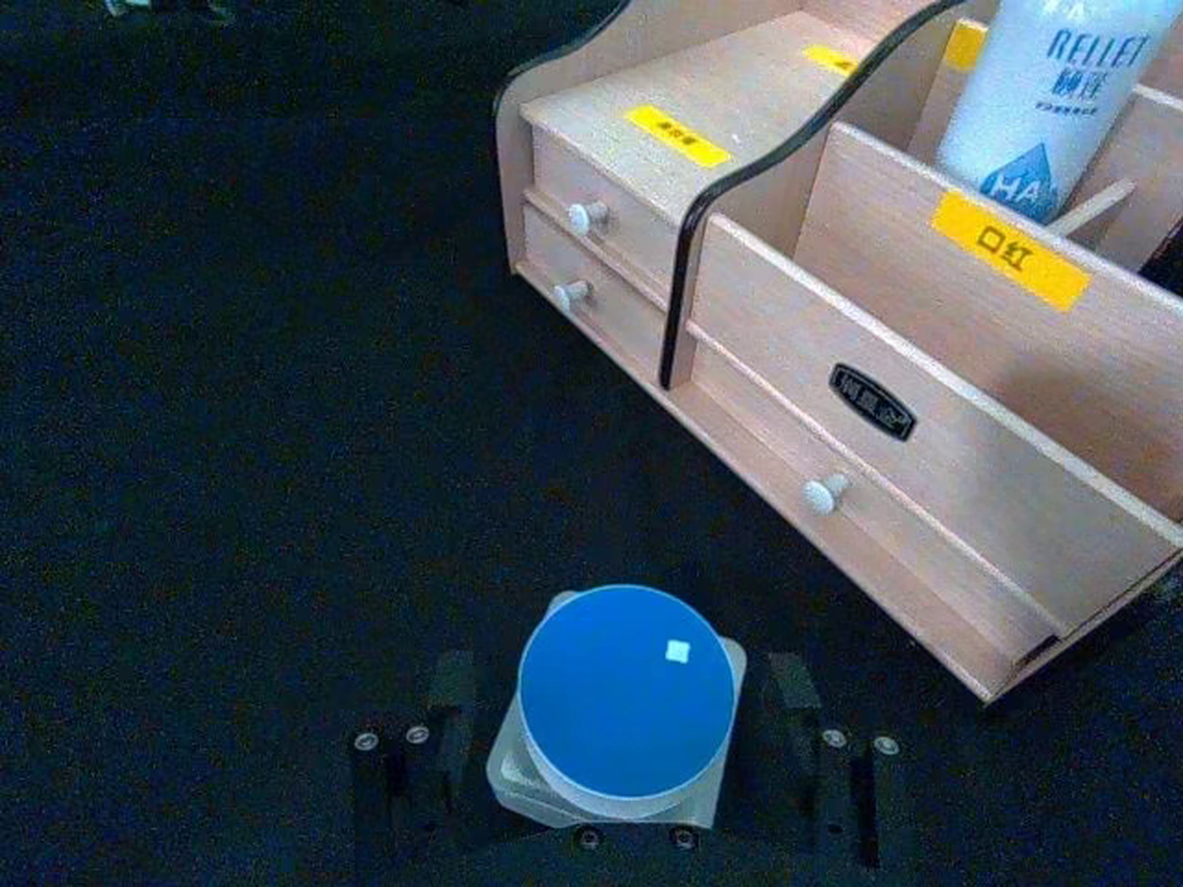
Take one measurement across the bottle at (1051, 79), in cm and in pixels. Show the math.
True size ≈ 4.4 cm
Edges: (987, 41), (1116, 117)
Apparent size = √((1116 − 987)² + (117 − 41)²) = 150 px
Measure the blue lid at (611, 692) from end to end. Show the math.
True size ≈ 5.2 cm
Edges: (520, 692), (732, 692)
Apparent size = 732 − 520 = 212 px
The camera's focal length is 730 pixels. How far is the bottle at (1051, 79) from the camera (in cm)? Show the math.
Distance = focal length × true size / apparent size = 730 × 4.4 / 150 = 21.4 cm
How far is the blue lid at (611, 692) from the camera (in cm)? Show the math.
Distance = focal length × true size / apparent size = 730 × 5.2 / 212 = 17.9 cm
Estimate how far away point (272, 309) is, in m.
0.342
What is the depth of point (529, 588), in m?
0.254
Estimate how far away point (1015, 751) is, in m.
0.222
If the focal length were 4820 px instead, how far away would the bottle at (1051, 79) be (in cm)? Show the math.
Distance = focal length × true size / apparent size = 4820 × 4.4 / 150 = 141.4 cm
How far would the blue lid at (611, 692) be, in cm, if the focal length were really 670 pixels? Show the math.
Distance = focal length × true size / apparent size = 670 × 5.2 / 212 = 16.4 cm
